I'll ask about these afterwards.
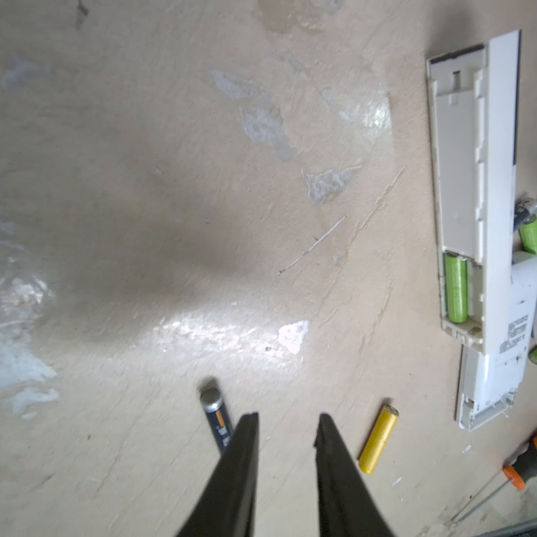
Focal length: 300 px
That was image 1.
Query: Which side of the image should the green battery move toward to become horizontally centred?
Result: Left
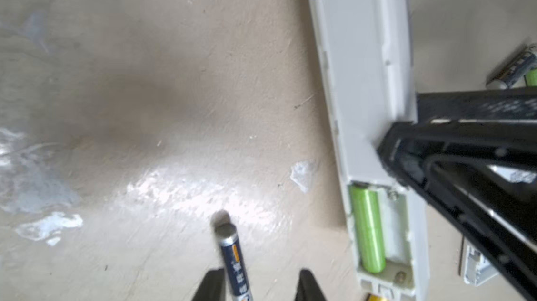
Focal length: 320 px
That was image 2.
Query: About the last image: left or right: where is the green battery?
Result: Right
